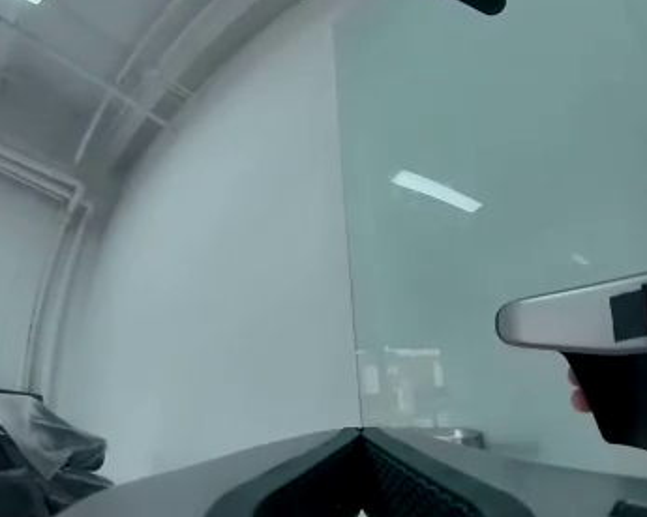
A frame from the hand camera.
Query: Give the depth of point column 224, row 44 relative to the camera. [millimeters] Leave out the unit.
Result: 2182
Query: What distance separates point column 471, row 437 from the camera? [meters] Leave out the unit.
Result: 0.26
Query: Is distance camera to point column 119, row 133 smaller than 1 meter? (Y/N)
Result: N.
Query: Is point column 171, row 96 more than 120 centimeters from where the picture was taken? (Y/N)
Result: Y.
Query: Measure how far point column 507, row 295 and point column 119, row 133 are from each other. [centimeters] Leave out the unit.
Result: 370
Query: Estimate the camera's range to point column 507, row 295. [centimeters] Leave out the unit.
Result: 29
